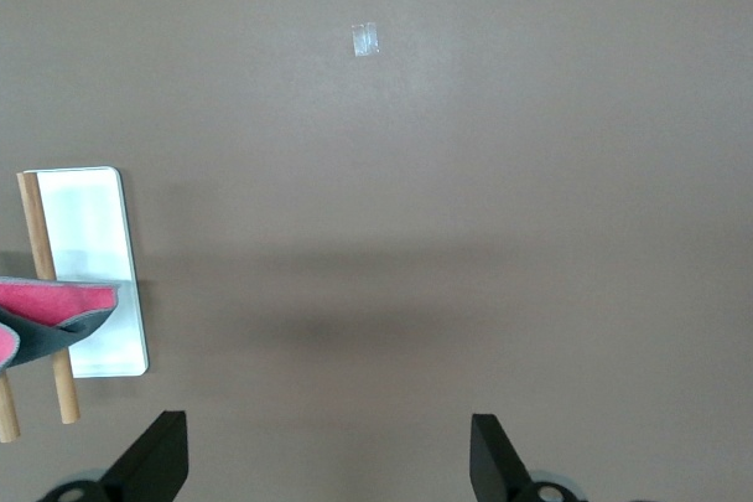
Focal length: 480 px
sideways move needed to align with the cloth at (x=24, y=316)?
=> 0.288 m to the left, roughly.
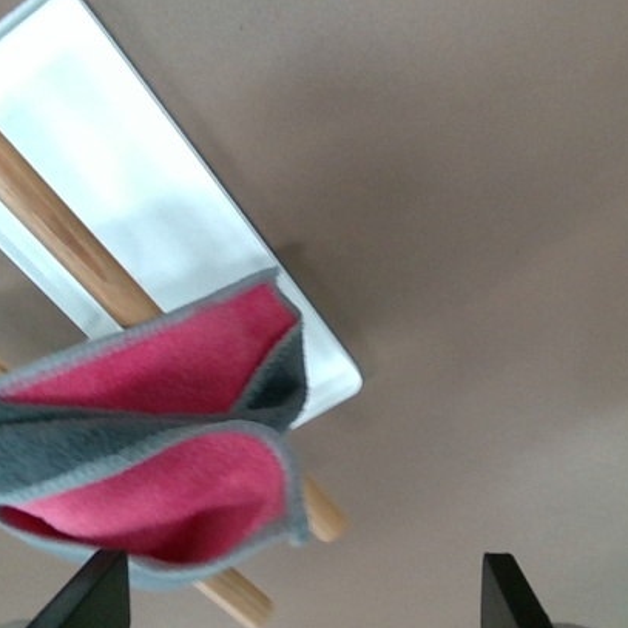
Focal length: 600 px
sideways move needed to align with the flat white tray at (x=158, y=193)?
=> 0.080 m to the left, roughly.
